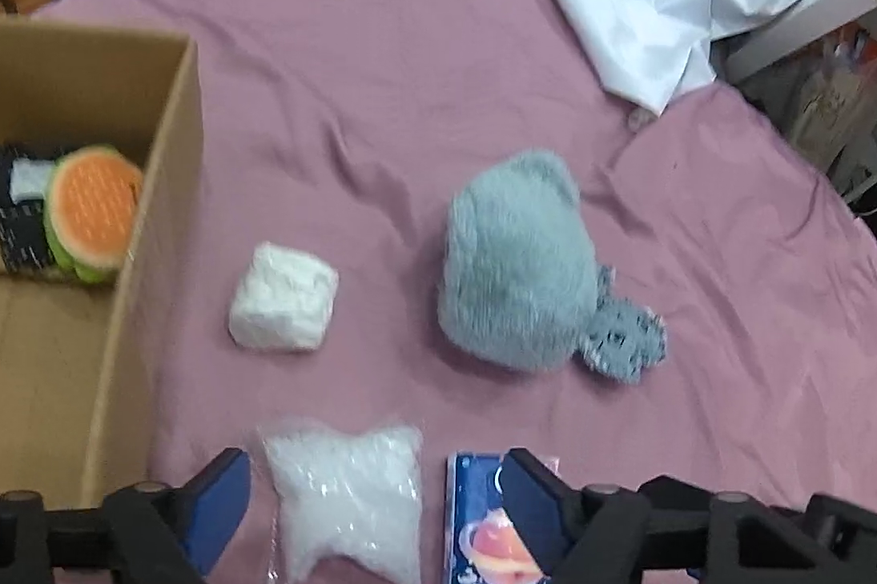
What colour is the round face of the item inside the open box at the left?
Orange
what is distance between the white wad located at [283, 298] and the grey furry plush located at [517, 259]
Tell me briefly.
Around 9.8 cm.
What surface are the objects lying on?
A wrinkled pinkish-purple cloth
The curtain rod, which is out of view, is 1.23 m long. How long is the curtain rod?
The curtain rod is 1.23 m long.
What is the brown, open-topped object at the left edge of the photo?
It is a cardboard box.
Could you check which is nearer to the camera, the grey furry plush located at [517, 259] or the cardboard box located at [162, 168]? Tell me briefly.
The cardboard box, I think.
